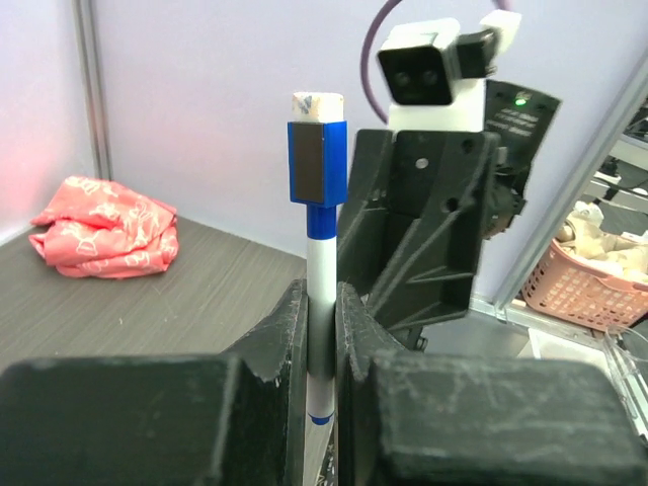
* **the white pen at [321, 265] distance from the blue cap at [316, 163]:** 31 millimetres.
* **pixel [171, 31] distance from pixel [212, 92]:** 133 millimetres.
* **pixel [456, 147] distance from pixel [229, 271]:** 685 millimetres.
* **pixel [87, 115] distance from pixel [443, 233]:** 966 millimetres.
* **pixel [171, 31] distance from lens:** 777 millimetres.
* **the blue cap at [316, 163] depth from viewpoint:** 106 millimetres.
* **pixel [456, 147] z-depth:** 211 millimetres.
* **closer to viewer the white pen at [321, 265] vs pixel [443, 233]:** The white pen at [321, 265].
